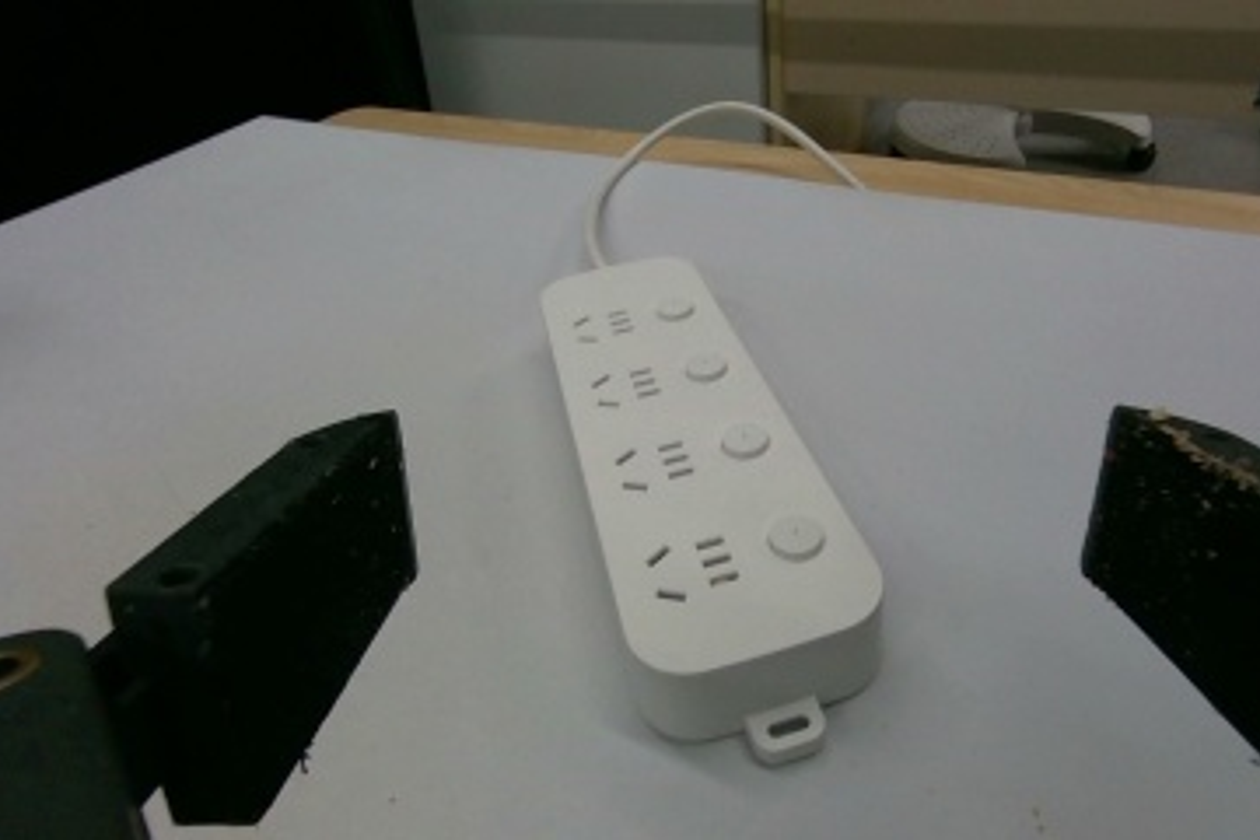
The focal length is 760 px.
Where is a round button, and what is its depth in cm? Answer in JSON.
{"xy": [799, 537], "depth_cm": 19.9}
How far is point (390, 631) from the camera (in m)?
0.226
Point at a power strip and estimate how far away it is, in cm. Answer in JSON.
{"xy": [747, 582], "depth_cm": 19.1}
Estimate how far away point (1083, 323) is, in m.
0.322
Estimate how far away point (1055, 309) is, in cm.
33.2
